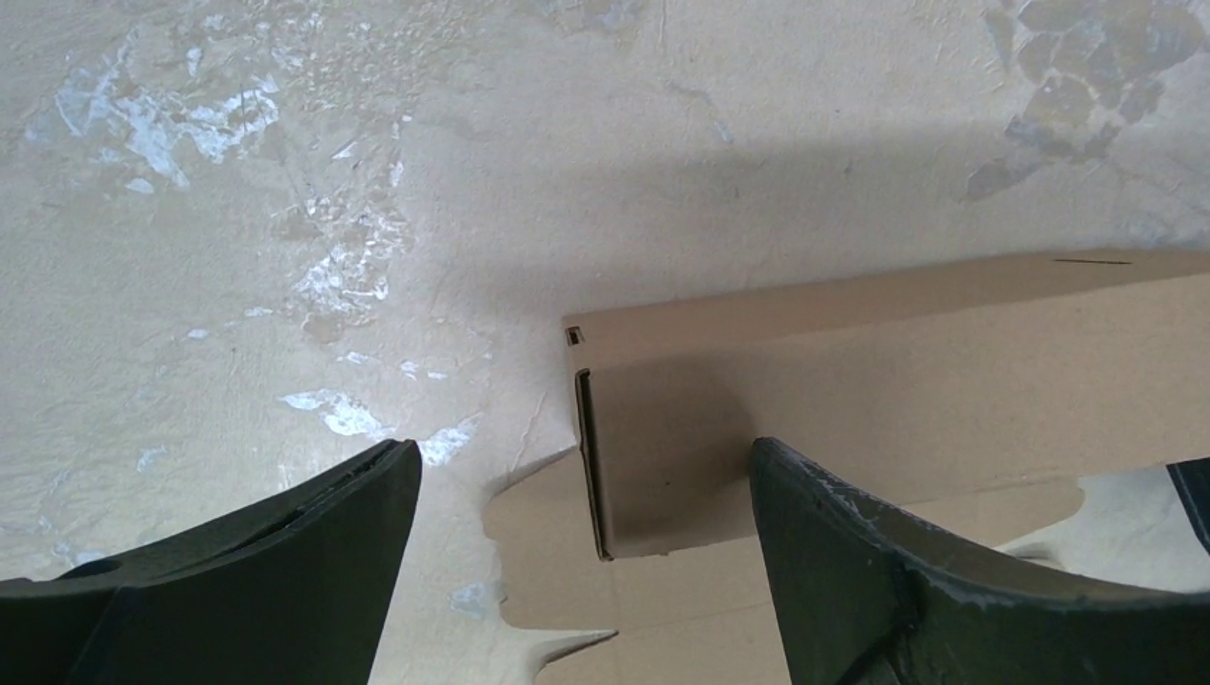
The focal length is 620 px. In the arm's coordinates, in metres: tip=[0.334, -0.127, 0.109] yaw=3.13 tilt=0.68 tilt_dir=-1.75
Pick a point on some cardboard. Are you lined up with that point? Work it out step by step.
Cardboard: at (989, 374)
Where the gripper would land, going straight down: (580, 447)
Error right in the image ≈ 0.106 m
Error up in the image ≈ 0.016 m
Image right, in the arm's axes = (cos(yaw), sin(yaw)) = (cos(3.13), sin(3.13)) = (-1.000, 0.012)
Image up, in the arm's axes = (-sin(yaw), cos(yaw)) = (-0.012, -1.000)
Move = error right · image right + error up · image up = 0.106 · (-1.000, 0.012) + 0.016 · (-0.012, -1.000) = (-0.106, -0.015) m
New position = tip + move = (0.334, -0.127) + (-0.106, -0.015) = (0.228, -0.142) m
Distance to move = √((-0.106)² + (-0.015)²) = 0.107 m
Lined up (within 0.02 m)? 0.107 ≥ 0.02, so no
